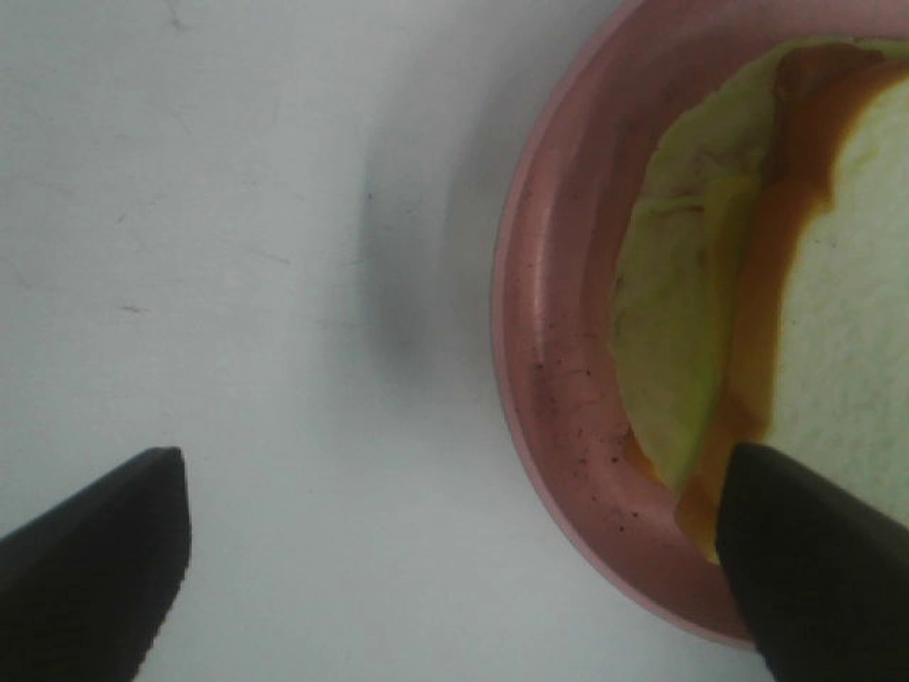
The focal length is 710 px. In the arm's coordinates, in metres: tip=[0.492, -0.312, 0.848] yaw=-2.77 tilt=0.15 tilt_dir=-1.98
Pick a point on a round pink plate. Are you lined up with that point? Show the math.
Round pink plate: at (547, 385)
Spot straight below the gripper: (413, 336)
Offset right in the image ≈ 0.039 m
Offset up in the image ≈ -0.014 m
Image right, in the arm's axes = (cos(yaw), sin(yaw)) = (cos(-2.77), sin(-2.77)) = (-0.932, -0.363)
Image up, in the arm's axes = (-sin(yaw), cos(yaw)) = (0.363, -0.932)
Move = offset right × image right + offset up × image up = 0.039 × (-0.932, -0.363) + (-0.014) × (0.363, -0.932) = (-0.041, -0.001) m
Target = tip + move = (0.492, -0.312) + (-0.041, -0.001) = (0.451, -0.313) m
Distance to move = √((-0.041)² + (-0.001)²) = 0.041 m
Lined up (within 0.02 m)? 0.041 ≥ 0.02, so no
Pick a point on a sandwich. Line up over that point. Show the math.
Sandwich: at (845, 299)
Spot straight below the gripper: (413, 336)
Offset right in the image ≈ 0.098 m
Offset up in the image ≈ 0.022 m
Image right, in the arm's axes = (cos(yaw), sin(yaw)) = (cos(-2.77), sin(-2.77)) = (-0.932, -0.363)
Image up, in the arm's axes = (-sin(yaw), cos(yaw)) = (0.363, -0.932)
Move = offset right × image right + offset up × image up = 0.098 × (-0.932, -0.363) + 0.022 × (0.363, -0.932) = (-0.083, -0.056) m
Target = tip + move = (0.492, -0.312) + (-0.083, -0.056) = (0.409, -0.368) m
Distance to move = √((-0.083)² + (-0.056)²) = 0.100 m
Already lined up (within 0.02 m)? 0.100 ≥ 0.02, so no
